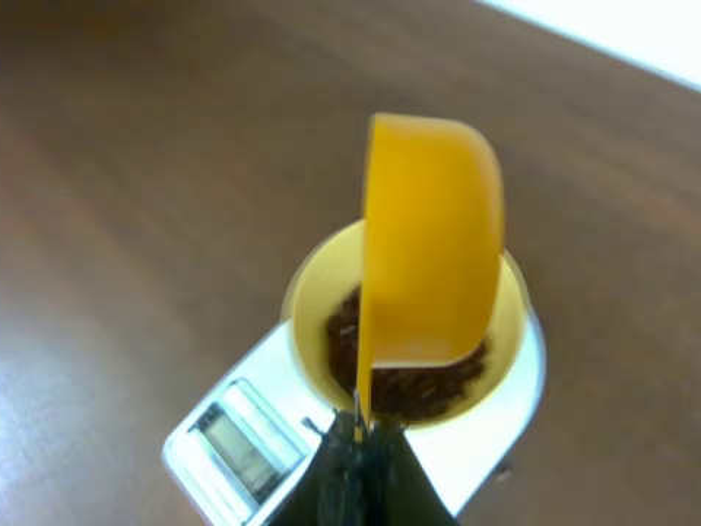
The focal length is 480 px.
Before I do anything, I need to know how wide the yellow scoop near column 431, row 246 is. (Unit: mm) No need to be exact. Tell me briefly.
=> Something like 32 mm.
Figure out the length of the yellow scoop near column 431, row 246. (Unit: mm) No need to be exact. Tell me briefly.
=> It comes to about 62 mm.
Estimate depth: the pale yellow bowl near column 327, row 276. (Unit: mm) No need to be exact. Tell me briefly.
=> It's 268 mm away.
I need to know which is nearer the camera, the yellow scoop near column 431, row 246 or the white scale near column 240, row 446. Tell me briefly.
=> The yellow scoop sits closer.
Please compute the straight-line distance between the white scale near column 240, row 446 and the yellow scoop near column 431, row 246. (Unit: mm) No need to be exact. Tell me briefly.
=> Roughly 226 mm in a straight line.
